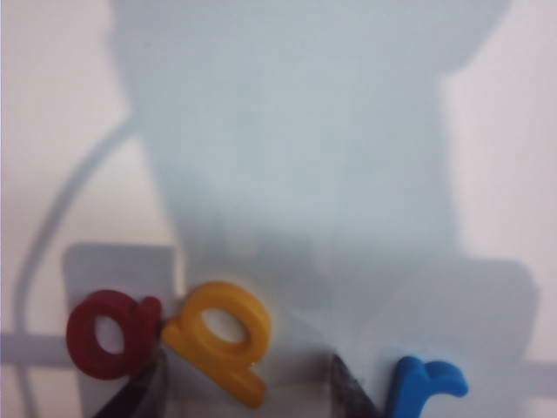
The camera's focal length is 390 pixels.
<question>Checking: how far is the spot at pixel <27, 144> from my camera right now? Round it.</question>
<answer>9 centimeters.</answer>
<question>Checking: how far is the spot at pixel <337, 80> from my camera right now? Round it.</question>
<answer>8 centimeters.</answer>
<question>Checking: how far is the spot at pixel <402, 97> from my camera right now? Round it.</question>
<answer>8 centimeters.</answer>
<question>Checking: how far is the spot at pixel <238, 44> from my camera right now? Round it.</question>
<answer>8 centimeters.</answer>
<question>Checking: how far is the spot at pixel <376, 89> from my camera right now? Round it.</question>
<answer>8 centimeters.</answer>
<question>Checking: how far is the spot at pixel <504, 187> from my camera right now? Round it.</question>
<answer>9 centimeters.</answer>
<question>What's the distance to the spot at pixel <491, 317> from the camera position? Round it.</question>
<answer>Roughly 10 centimeters from the viewpoint.</answer>
